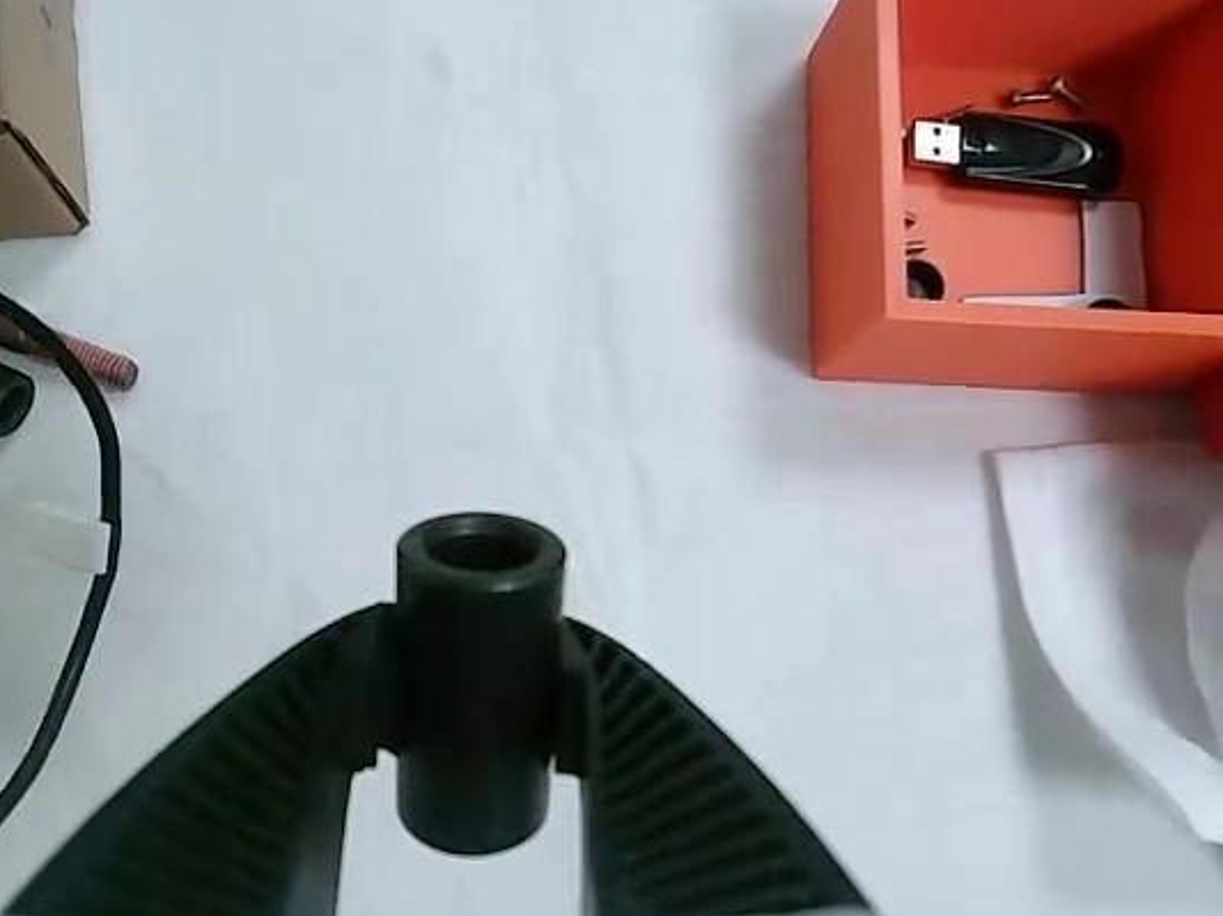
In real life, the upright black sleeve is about 4.6 centimeters long.
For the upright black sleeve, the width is 2.1 centimeters.
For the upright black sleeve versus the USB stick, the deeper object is the USB stick.
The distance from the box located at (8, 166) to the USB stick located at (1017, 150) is 27.1 centimeters.
